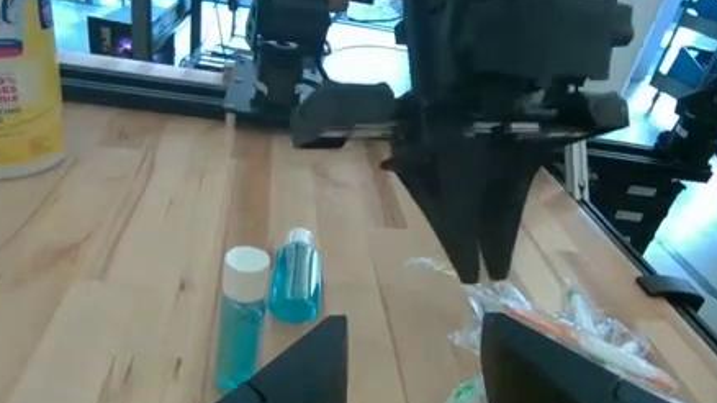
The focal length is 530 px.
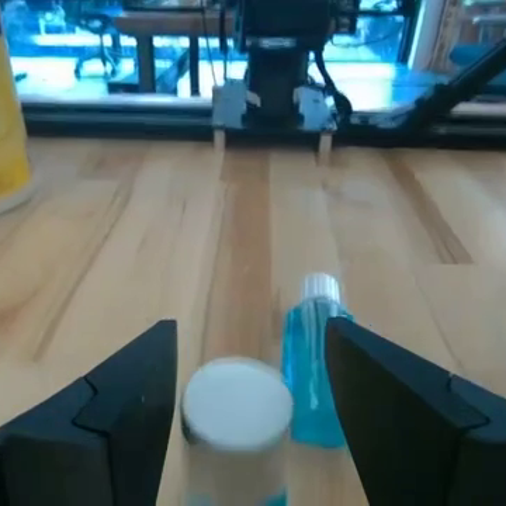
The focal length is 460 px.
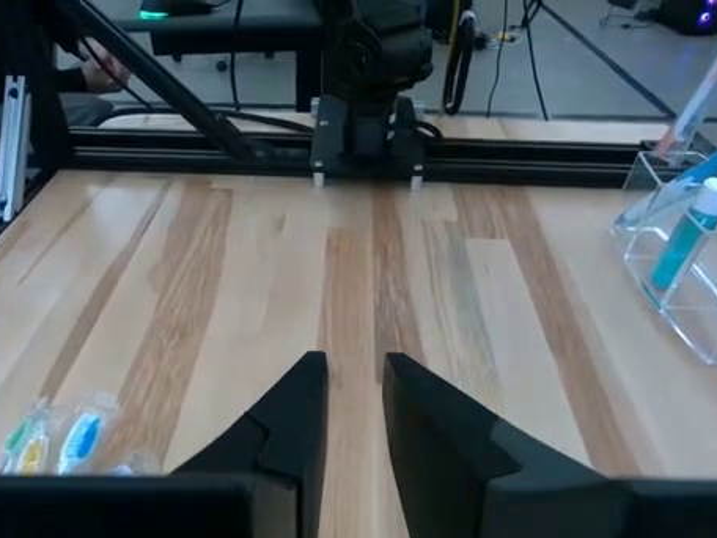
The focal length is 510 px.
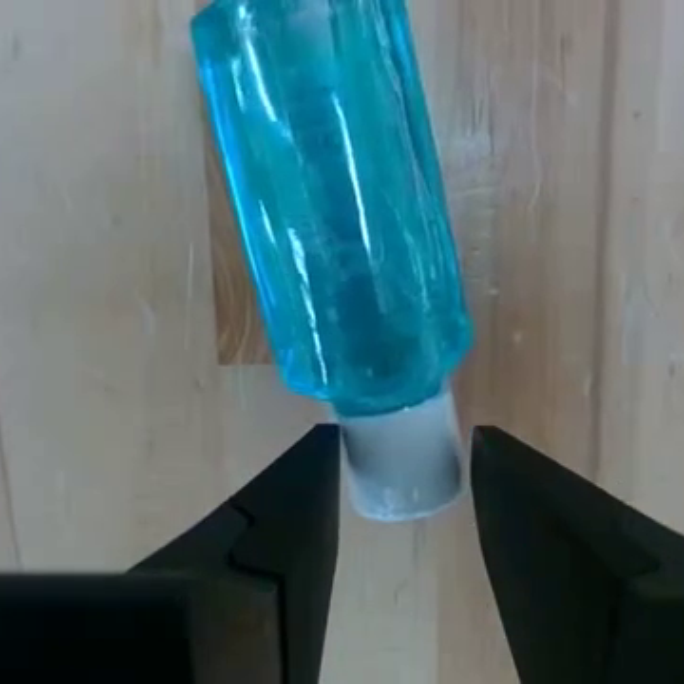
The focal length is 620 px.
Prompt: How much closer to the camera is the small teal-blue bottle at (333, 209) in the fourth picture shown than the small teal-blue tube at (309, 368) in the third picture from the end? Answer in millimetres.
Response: 95

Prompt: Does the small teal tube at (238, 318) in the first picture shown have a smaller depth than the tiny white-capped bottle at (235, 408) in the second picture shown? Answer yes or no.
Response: no

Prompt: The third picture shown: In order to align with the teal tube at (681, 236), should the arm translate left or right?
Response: right

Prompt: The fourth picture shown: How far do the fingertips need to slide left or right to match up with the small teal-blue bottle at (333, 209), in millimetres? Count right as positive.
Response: -13

